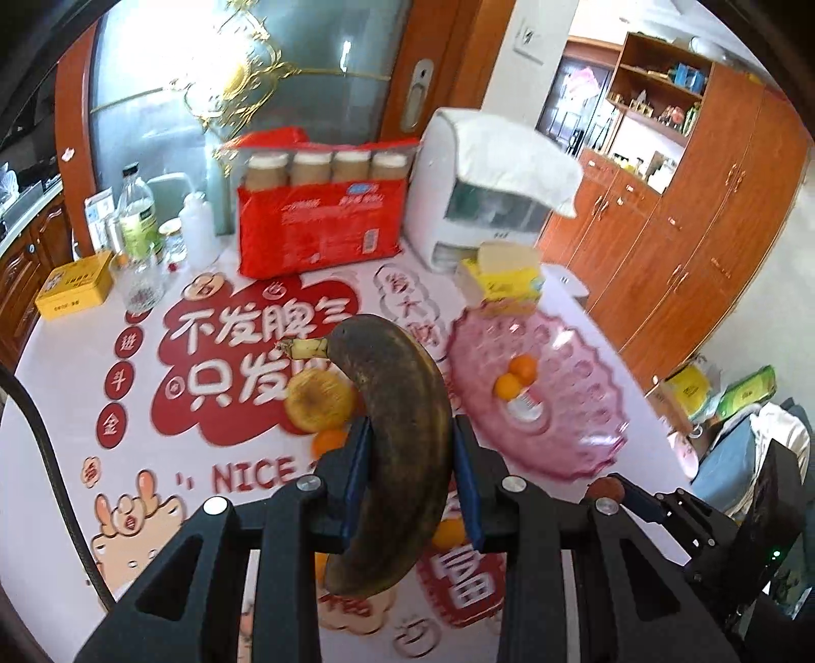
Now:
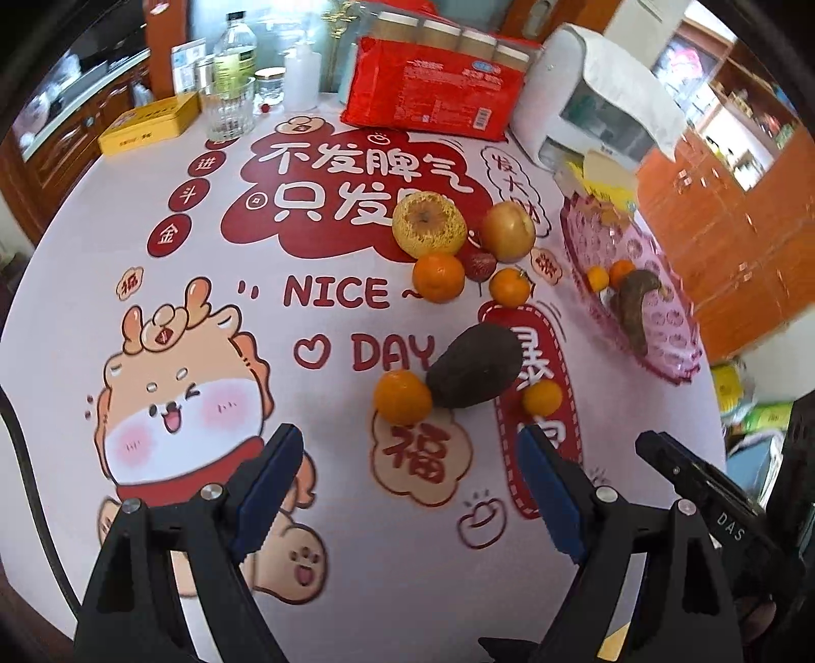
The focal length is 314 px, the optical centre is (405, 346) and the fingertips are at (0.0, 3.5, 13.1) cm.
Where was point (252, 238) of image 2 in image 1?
[177, 429]
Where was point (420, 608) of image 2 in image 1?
out of view
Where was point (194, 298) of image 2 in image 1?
[144, 490]
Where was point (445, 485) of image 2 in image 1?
[376, 616]
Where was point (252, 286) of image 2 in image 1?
[187, 478]
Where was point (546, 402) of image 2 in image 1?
[457, 534]
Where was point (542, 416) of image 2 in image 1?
[457, 545]
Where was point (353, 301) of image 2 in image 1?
[268, 482]
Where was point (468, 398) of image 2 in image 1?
[380, 546]
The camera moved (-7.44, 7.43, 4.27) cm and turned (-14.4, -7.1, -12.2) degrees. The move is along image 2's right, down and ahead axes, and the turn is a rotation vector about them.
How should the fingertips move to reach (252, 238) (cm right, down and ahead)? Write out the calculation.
In image 1: (177, 429)
Lens distortion: too large to triangulate
Depth by eye ~ 27.2 cm
Right of the camera ~ -15.2 cm
Down from the camera ~ -10.7 cm
Offset = (right, down, depth) - fingertips = (-15.2, -10.7, 27.2) - (0.0, 3.5, 13.1) = (-15.2, -14.2, 14.1) cm
If I closed now, would that point be between the fingertips? no
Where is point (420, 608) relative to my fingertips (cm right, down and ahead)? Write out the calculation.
In image 1: out of view, so can't triangulate
Depth by eye ~ 17.7 cm
Right of the camera ~ 1.1 cm
Down from the camera ~ 19.9 cm
Offset = (right, down, depth) - fingertips = (1.1, 19.9, 17.7) - (0.0, 3.5, 13.1) = (1.1, 16.4, 4.6) cm
If I closed now, would that point be between the fingertips? no
